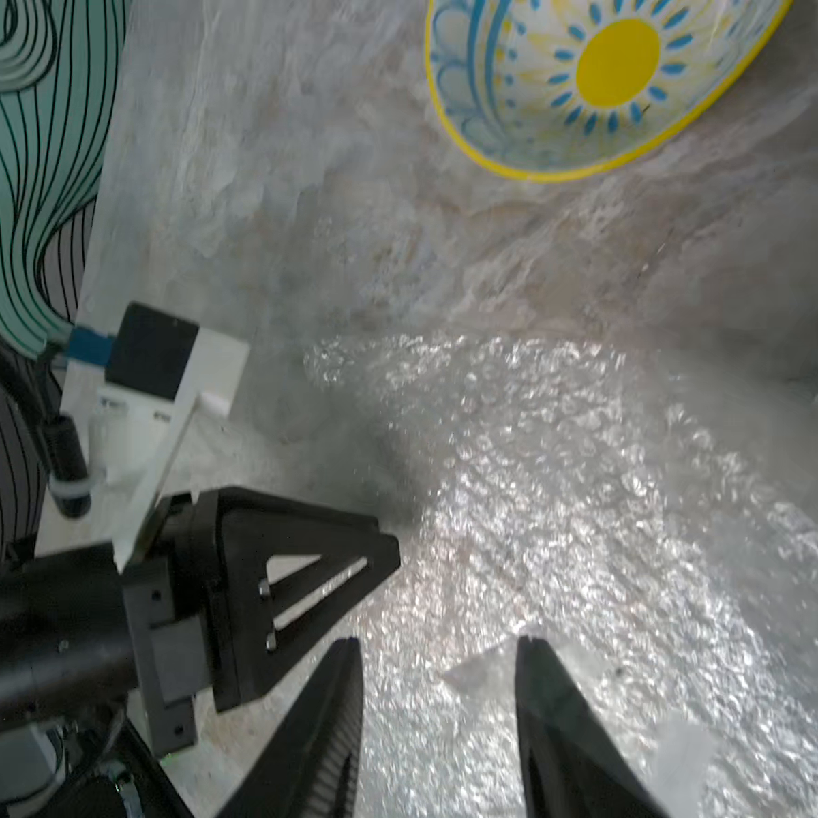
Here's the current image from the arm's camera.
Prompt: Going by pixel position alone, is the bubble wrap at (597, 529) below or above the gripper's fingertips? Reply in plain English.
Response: In the picture, the bubble wrap at (597, 529) is above the gripper's fingertips.

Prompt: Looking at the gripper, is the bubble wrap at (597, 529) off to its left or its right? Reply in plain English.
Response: With respect to the fingers, the bubble wrap at (597, 529) is located on the right.

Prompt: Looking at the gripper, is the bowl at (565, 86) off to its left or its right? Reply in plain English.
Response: With respect to the fingers, the bowl at (565, 86) is located on the right.

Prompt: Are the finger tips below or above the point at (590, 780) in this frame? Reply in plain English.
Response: In the frame, the finger tips are above the point at (590, 780).

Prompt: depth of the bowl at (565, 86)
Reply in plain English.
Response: In this image, the depth of the bowl at (565, 86) is roughly 0.198 meters.

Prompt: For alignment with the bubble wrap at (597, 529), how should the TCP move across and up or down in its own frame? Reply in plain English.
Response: Aligning the claw with the bubble wrap at (597, 529) in the gripper frame takes 0.069 meters right and 0.039 meters down.

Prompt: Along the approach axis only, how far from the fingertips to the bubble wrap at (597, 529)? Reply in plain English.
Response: Only counting the approach direction, the bubble wrap at (597, 529) is forward of the fingertip plane by 0.086 meters.

